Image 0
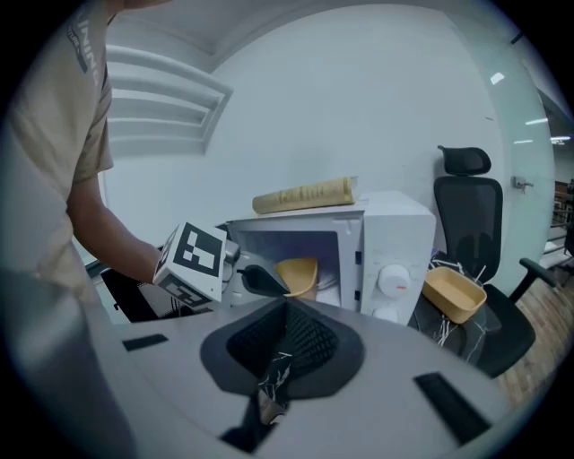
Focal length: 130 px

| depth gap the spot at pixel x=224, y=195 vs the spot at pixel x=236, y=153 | 183 mm |
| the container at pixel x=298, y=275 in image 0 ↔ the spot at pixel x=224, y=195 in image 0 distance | 1048 mm |
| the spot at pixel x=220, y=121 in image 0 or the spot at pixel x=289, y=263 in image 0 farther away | the spot at pixel x=220, y=121 in image 0 |
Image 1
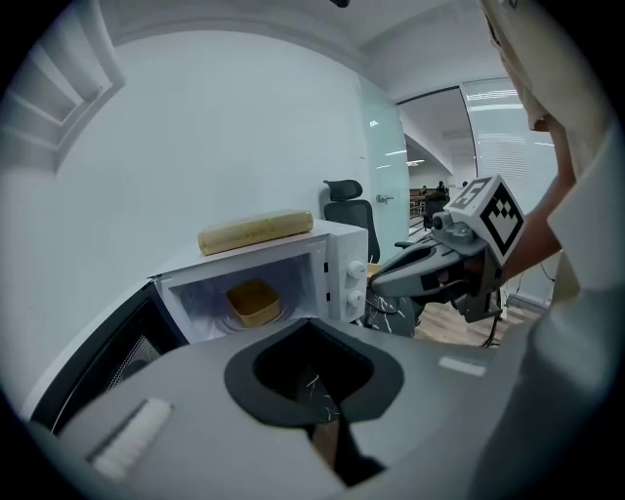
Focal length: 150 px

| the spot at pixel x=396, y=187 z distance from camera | 1569 mm |
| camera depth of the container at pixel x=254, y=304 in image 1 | 414 mm |
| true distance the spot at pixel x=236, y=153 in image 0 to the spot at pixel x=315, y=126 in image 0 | 618 mm |
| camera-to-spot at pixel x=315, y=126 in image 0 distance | 646 mm |
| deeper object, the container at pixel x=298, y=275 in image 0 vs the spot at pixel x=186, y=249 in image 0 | the container at pixel x=298, y=275 in image 0 |
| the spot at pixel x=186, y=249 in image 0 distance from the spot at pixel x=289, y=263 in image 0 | 267 mm |
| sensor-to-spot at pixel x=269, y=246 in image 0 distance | 496 mm |
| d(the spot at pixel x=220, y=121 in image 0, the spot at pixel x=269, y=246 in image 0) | 1197 mm |
